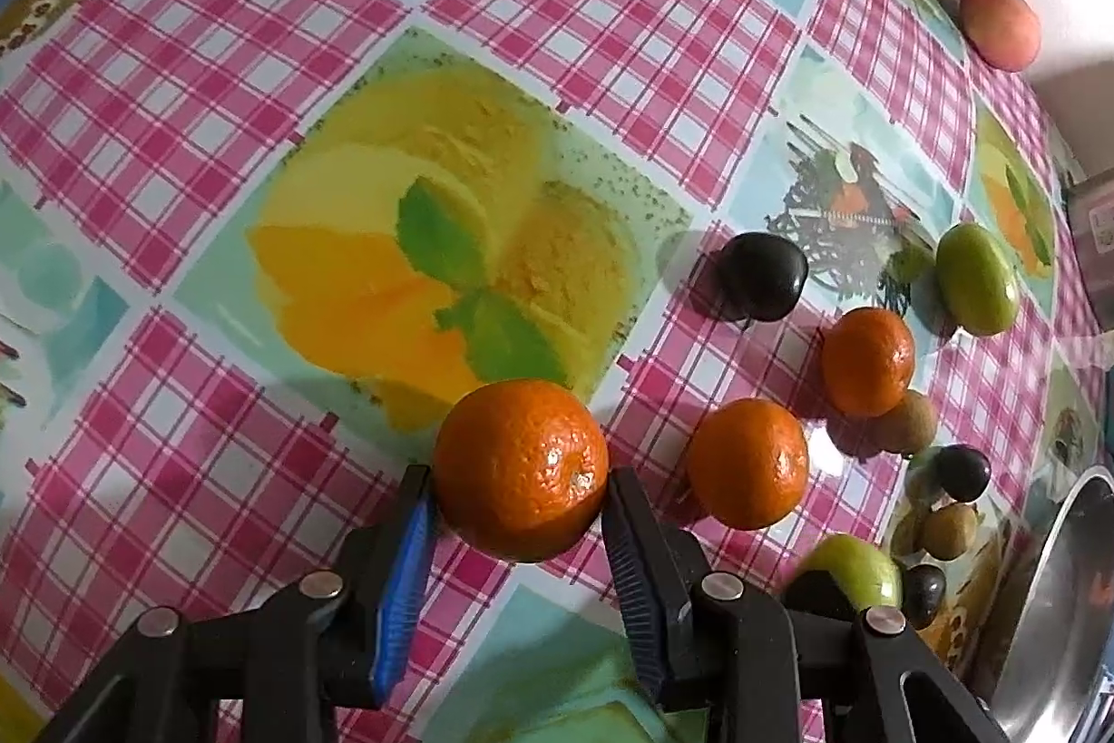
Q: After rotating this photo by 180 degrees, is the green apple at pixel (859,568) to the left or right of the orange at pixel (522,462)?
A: left
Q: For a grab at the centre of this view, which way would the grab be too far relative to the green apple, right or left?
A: left
